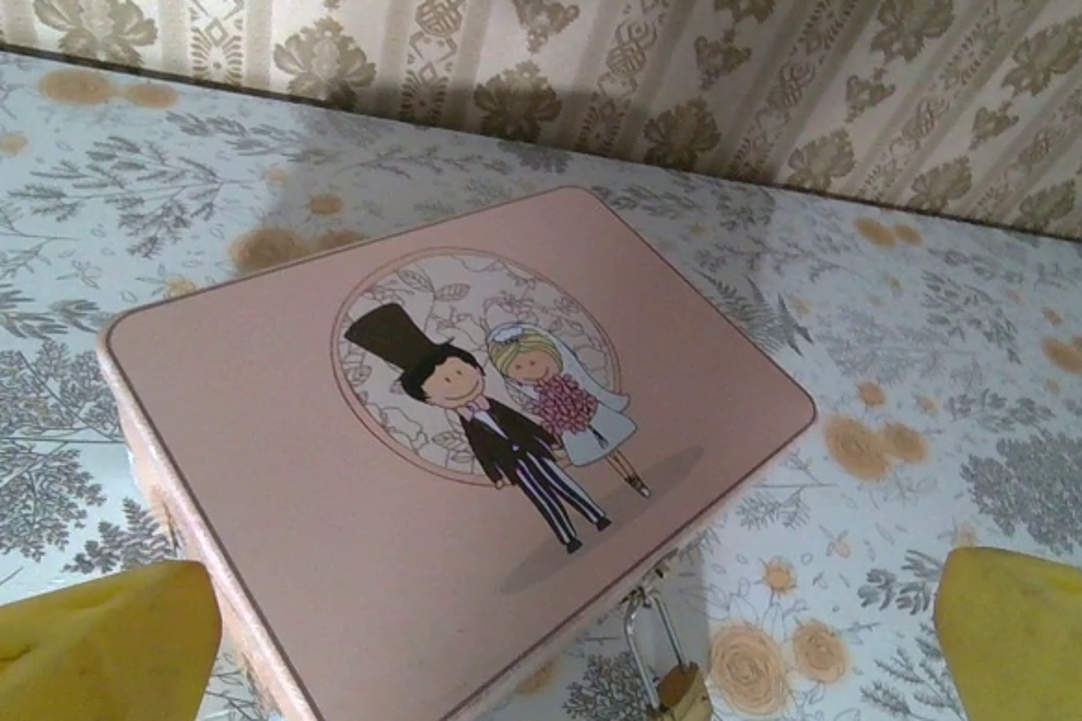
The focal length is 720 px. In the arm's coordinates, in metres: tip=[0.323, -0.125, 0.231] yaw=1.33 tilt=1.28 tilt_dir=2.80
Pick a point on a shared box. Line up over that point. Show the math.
Shared box: pixel (445, 475)
Going straight down, the gripper lands: below the image
Error right in the image: about -0.005 m
Error up in the image: about 0.101 m
Image right, in the arm's axes = (cos(yaw), sin(yaw)) = (cos(1.33), sin(1.33)) = (0.238, 0.971)
Image up, in the arm's axes = (-sin(yaw), cos(yaw)) = (-0.971, 0.238)
Move = error right * image right + error up * image up = -0.005 * (0.238, 0.971) + 0.101 * (-0.971, 0.238) = (-0.099, 0.019) m
Target = tip + move = (0.323, -0.125) + (-0.099, 0.019) = (0.224, -0.106) m
Distance to move = sqrt((-0.099)^2 + 0.019^2) = 0.101 m
Already lined up (within 0.02 m)? 0.101 >= 0.02, so no
